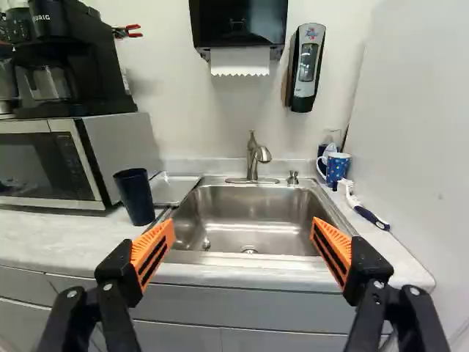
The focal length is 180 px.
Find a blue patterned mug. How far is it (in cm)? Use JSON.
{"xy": [338, 169], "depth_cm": 73.0}
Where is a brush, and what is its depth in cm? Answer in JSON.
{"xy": [369, 215], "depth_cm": 55.1}
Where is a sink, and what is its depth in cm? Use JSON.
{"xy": [286, 221], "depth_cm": 83.2}
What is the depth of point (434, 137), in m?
0.376
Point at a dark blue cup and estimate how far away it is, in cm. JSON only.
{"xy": [135, 196], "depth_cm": 51.7}
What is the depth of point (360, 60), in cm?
69.7
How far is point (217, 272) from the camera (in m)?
0.404
